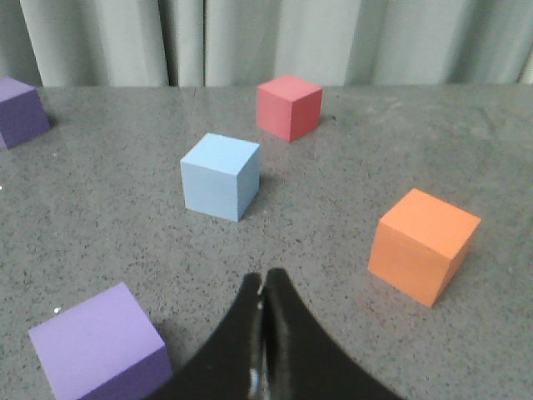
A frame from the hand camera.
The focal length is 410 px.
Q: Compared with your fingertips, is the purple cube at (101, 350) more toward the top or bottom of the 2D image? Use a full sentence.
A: The purple cube at (101, 350) is closer to the bottom edge than the fingertips.
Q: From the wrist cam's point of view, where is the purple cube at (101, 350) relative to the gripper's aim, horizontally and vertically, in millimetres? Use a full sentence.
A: Aligning the claw with the purple cube at (101, 350) in the gripper's own frame takes 98 mm to the left and 101 mm down.
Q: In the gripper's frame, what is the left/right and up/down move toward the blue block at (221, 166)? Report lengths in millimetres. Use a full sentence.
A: In the gripper frame, pointing the fingers straight at the blue block at (221, 166) calls for a shift of 46 mm to the left and 44 mm down.
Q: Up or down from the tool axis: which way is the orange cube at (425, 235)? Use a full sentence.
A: In the end effector's frame, the vertical direction toward the orange cube at (425, 235) is down.
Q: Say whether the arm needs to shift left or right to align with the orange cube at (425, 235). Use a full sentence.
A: With respect to the fingers, the orange cube at (425, 235) is located on the right.
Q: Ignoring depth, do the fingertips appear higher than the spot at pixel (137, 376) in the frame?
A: Yes.
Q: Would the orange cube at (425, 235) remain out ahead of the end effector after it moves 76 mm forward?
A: Yes
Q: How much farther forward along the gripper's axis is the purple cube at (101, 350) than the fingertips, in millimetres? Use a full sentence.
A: The forward distance from the fingertips along the approach axis to the purple cube at (101, 350) is 94 mm.
